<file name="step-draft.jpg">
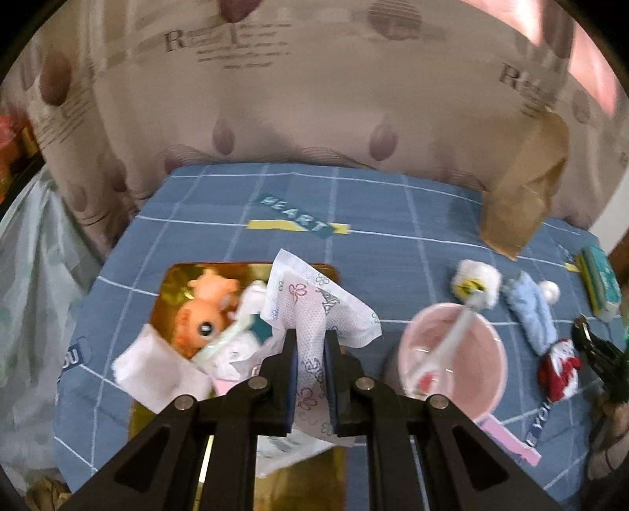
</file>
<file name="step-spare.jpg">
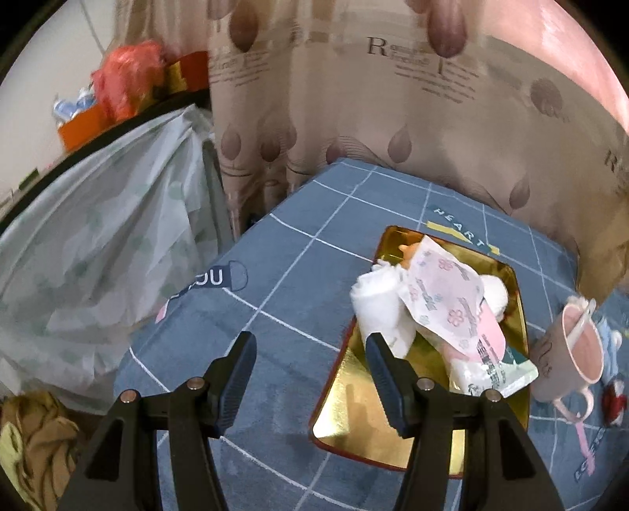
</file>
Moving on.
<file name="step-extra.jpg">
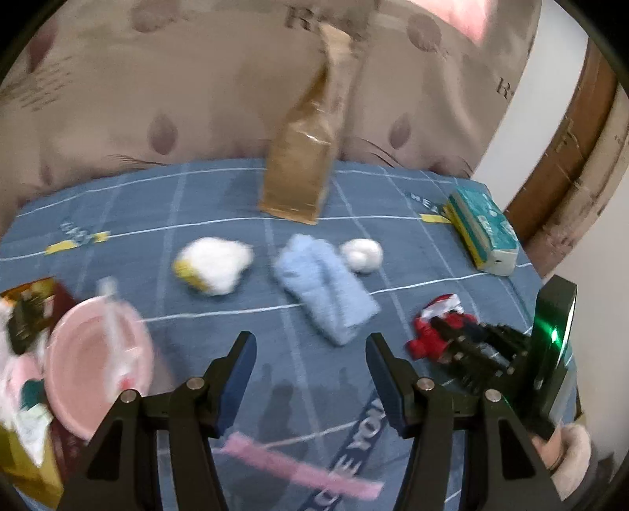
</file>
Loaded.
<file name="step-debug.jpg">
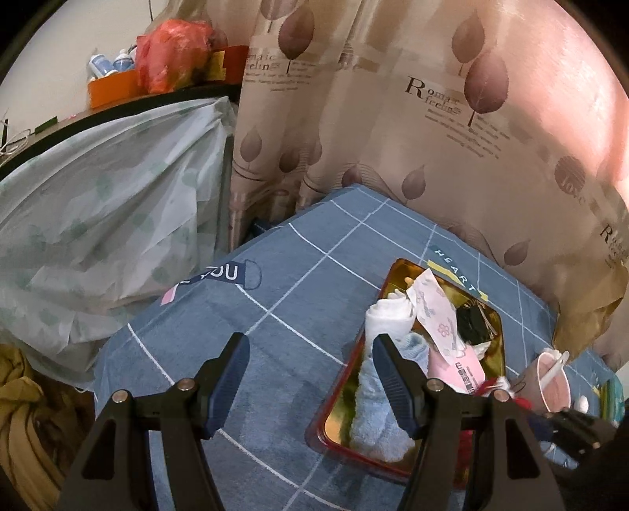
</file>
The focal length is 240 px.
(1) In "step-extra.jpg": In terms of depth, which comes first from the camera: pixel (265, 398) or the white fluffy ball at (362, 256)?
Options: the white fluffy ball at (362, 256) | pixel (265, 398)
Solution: pixel (265, 398)
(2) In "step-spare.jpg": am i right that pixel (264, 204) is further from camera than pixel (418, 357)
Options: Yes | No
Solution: Yes
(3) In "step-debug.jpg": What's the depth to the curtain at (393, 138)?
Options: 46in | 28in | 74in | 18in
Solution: 18in
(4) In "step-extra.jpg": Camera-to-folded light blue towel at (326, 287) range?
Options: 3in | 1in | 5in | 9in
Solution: 9in
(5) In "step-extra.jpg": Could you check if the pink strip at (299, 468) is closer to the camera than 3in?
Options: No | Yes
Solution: No
